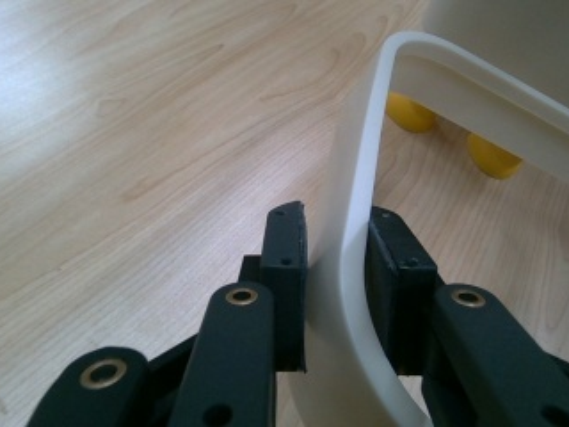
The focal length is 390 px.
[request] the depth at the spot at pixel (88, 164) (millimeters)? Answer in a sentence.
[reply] From the viewpoint of this photo, the spot at pixel (88, 164) is 210 millimeters away.
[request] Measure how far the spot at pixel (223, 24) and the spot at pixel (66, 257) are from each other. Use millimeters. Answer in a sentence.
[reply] A string stretched from the spot at pixel (223, 24) to the spot at pixel (66, 257) would measure 216 millimeters.
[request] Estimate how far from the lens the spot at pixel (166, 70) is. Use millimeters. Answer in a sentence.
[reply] As far as I can tell, the spot at pixel (166, 70) is 263 millimeters from the camera.
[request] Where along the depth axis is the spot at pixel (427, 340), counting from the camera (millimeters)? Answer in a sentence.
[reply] The image puts the spot at pixel (427, 340) at a depth of 74 millimeters.
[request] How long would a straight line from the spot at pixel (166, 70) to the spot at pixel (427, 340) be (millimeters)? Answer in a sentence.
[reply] The vector from the spot at pixel (166, 70) to the spot at pixel (427, 340) has a length of 249 millimeters.
